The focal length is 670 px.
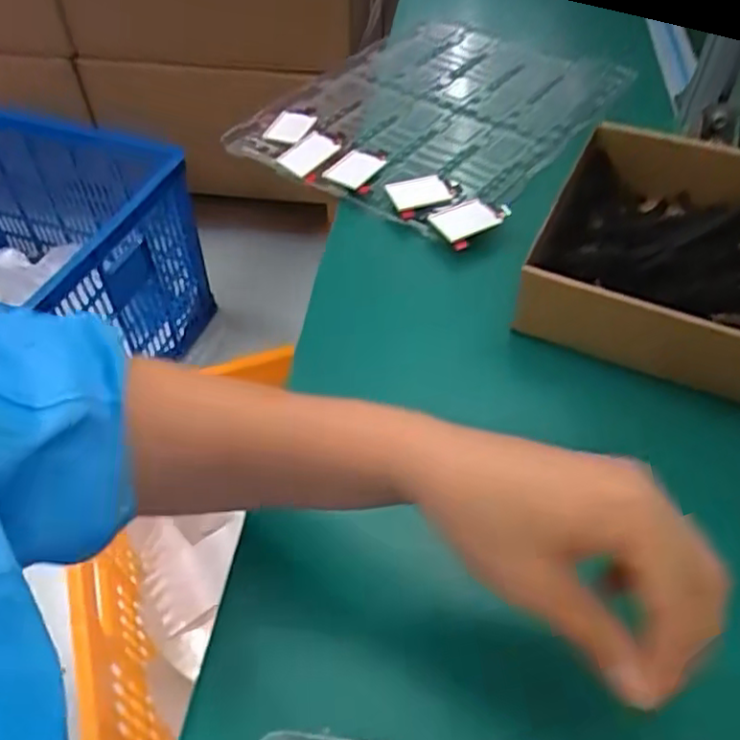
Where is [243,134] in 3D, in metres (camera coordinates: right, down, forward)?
(-0.109, -0.203, 0.578)

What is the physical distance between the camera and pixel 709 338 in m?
0.38

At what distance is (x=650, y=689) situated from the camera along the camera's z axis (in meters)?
0.24

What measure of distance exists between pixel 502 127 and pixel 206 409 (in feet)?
1.33

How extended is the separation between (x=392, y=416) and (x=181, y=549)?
27.17 inches

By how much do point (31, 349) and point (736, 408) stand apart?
0.39 meters

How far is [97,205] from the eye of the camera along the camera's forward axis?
1.23 metres

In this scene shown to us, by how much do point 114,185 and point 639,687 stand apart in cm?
116.6

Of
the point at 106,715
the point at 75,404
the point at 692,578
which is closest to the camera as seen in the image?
the point at 692,578

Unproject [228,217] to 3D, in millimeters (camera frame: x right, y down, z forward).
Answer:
(-327, -354, 1546)

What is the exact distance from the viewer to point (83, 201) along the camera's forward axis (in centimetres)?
122.7

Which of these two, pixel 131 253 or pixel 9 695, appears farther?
pixel 131 253

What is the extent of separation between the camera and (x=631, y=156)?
1.650ft

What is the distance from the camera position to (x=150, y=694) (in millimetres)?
785

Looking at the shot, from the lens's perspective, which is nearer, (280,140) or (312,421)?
(312,421)

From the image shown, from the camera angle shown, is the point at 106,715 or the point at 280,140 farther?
the point at 106,715

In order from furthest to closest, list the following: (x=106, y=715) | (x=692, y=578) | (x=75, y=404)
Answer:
(x=106, y=715)
(x=75, y=404)
(x=692, y=578)

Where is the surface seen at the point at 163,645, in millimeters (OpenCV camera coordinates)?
(-255, 340, 825)

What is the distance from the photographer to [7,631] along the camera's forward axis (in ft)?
0.77

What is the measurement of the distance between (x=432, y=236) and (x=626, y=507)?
1.067 feet

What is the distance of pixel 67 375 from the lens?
11.27 inches

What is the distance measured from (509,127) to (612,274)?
199mm

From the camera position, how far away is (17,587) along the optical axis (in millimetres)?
236
